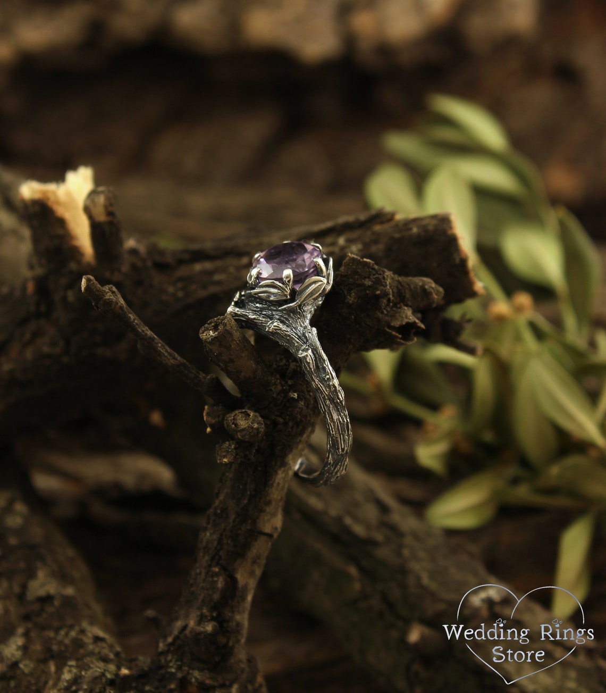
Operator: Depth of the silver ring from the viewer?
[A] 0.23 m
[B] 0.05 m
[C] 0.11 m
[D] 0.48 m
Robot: C
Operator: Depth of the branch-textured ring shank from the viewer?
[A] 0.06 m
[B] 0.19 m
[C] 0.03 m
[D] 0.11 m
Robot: D
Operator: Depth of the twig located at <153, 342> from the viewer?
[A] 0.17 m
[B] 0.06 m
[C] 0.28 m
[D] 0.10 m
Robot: D
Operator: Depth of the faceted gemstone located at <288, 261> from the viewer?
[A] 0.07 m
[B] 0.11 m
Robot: B
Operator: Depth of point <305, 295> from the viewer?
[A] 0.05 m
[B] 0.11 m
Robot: B
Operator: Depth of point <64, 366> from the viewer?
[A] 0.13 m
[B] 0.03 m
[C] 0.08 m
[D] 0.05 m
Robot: A
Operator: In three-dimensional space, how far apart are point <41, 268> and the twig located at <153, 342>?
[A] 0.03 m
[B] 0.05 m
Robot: A
